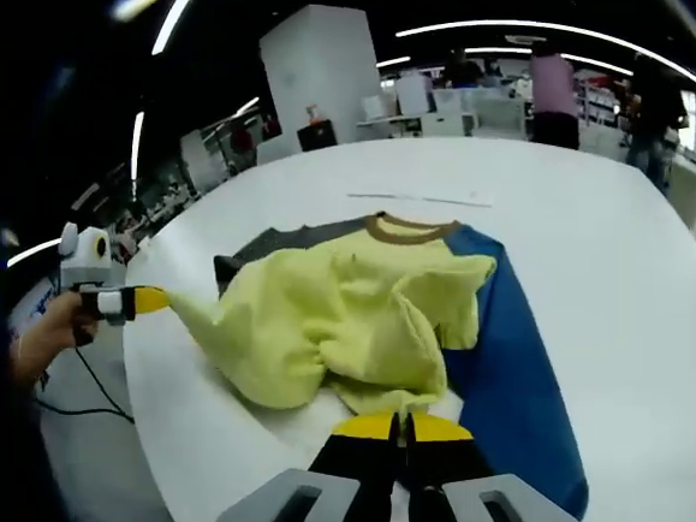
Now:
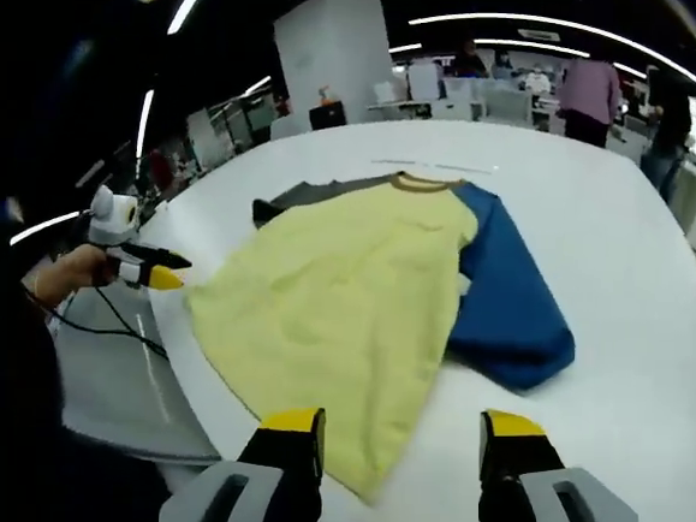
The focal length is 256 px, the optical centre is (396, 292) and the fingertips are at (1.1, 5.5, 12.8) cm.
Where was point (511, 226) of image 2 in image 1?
[513, 283]
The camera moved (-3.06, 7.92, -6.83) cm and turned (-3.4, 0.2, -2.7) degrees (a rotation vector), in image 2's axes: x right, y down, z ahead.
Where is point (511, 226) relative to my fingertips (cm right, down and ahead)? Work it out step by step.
Same point in image 1: (513, 283)
Lens distortion: too large to triangulate
Estimated depth ≈ 28.4 cm
Right of the camera ≈ 14.2 cm
Down from the camera ≈ -8.1 cm
From the fingertips = (right, down, depth) - fingertips = (14.2, -8.1, 28.4) - (1.1, 5.5, 12.8) = (13.1, -13.6, 15.6) cm
Is that point where the fingertips would close? no
